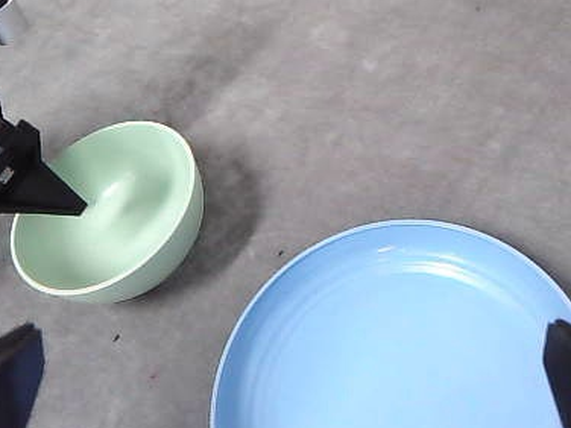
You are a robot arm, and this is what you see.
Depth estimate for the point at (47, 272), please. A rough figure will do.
about 465 mm

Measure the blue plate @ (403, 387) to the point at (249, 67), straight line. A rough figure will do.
about 299 mm

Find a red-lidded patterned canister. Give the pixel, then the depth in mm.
This image doesn't seem to have a red-lidded patterned canister in it.

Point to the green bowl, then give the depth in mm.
(107, 216), 517 mm

